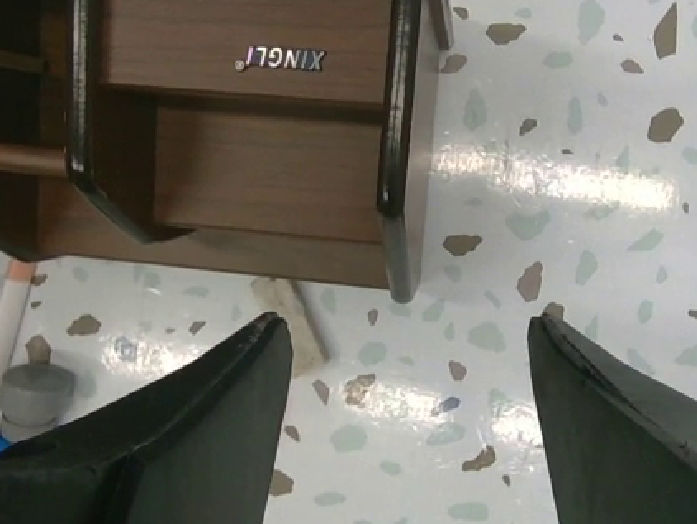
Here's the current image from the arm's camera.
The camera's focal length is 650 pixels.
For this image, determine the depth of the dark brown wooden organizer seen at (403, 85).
Close to 19.4 centimetres.
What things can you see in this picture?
Brown organizer, beige block, grey-capped object, white stick-like object, gripper fingers
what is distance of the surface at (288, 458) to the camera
I'd say 35.6 centimetres.
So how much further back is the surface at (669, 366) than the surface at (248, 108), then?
6.8 centimetres farther.
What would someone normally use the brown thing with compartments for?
It is normally used for storing and sorting small items.
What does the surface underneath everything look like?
It is a shiny white surface scattered with brown and pale green stone-like flecks.
